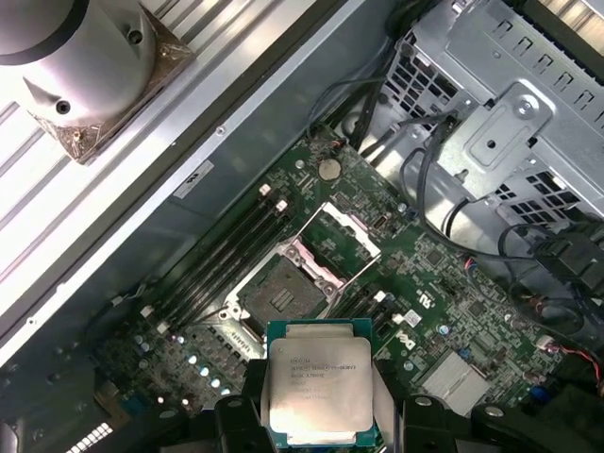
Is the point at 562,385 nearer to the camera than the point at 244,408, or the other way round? the point at 244,408
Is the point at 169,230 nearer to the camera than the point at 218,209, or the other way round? the point at 169,230
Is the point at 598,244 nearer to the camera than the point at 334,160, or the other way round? the point at 598,244
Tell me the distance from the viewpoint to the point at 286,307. 33.2 cm
